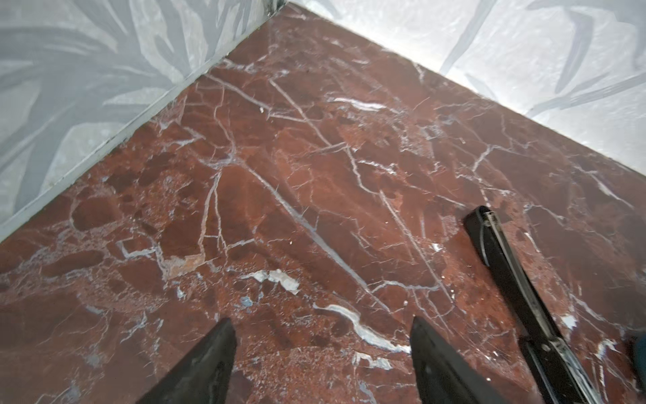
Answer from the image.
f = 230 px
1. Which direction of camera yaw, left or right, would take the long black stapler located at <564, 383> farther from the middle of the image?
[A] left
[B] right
A
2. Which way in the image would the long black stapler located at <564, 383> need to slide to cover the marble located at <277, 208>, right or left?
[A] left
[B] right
A
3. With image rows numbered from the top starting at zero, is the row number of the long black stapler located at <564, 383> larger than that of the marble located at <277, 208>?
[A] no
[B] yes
B
